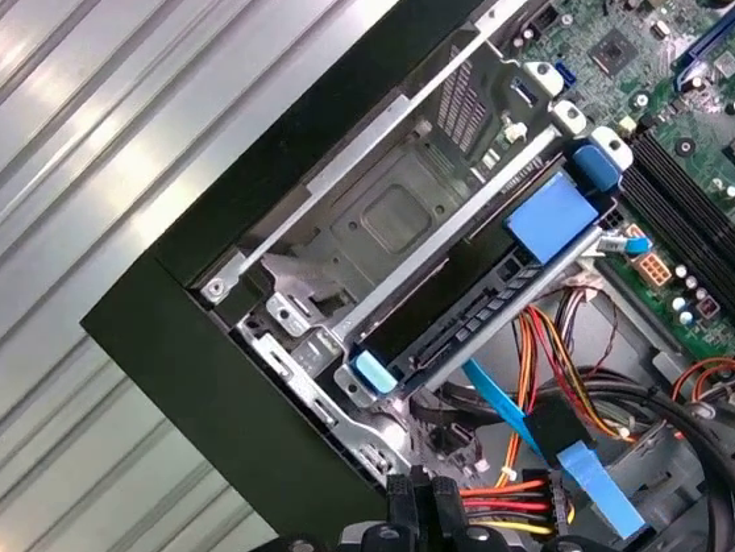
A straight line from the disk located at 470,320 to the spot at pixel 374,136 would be 7.5 cm long.
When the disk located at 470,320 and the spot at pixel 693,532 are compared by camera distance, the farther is the spot at pixel 693,532.
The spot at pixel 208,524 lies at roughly 35.6 cm from the camera.
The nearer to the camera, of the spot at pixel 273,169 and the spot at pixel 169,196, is the spot at pixel 273,169.
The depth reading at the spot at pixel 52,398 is 36.4 cm.
